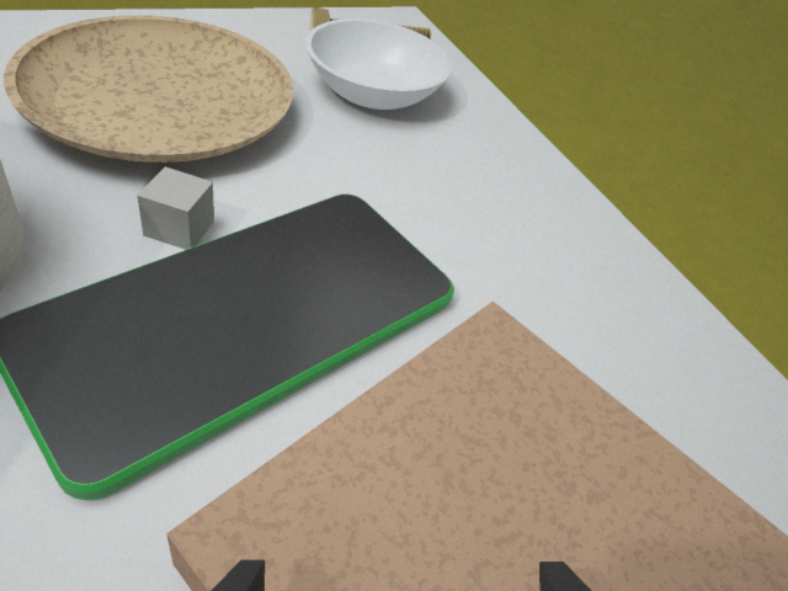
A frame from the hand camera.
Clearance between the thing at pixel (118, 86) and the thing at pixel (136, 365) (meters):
0.043 metres
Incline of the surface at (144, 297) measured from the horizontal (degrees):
0 deg
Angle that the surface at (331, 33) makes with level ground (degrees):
63 deg
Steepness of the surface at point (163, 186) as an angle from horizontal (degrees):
0 deg
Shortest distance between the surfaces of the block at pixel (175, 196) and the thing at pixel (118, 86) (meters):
0.014 metres
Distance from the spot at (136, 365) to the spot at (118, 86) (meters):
0.185 metres
